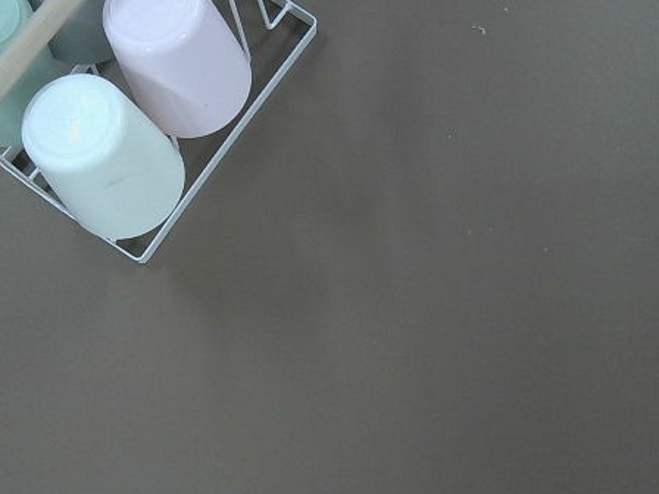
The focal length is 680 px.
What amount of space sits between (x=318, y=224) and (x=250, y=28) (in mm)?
164

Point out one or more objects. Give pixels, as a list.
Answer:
- cup rack [230, 137]

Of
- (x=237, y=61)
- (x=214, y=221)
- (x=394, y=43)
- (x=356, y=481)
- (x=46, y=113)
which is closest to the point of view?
(x=46, y=113)

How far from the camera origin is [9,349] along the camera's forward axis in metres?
0.473

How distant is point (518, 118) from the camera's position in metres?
0.523

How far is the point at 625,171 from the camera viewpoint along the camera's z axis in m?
0.517

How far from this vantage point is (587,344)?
0.489 m

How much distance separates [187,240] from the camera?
0.494m

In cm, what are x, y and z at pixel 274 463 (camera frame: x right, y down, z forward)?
(-3.8, 14.9, 46.4)

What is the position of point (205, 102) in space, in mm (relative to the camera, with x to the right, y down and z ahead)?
(-73, -85, 399)

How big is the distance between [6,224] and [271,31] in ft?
0.808

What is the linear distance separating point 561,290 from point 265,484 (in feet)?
0.816

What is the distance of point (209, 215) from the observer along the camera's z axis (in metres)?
0.499

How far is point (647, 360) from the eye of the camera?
48.9cm

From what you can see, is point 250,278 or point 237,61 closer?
point 237,61

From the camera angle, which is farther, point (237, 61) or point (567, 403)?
point (567, 403)

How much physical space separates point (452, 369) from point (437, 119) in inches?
7.30

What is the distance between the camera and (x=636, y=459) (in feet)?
1.557
